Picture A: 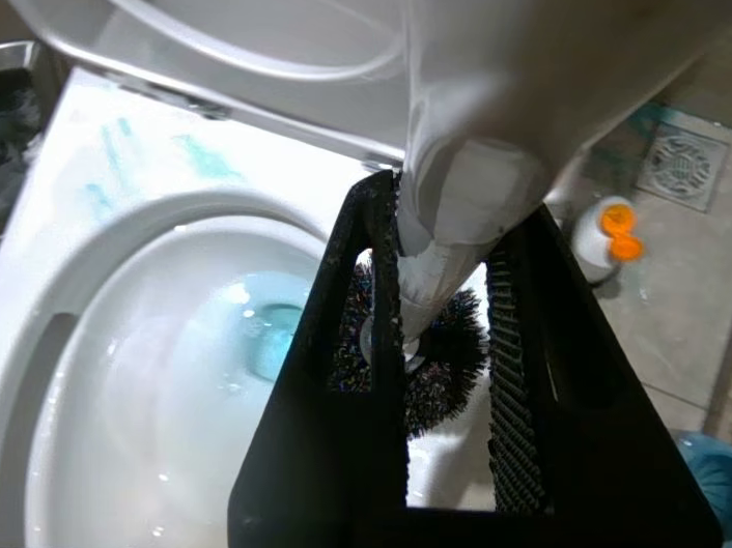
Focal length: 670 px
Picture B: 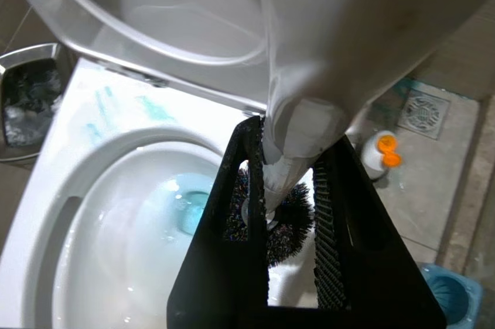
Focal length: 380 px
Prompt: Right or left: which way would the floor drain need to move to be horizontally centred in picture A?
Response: left

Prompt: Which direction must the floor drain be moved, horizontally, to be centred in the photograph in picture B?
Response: left

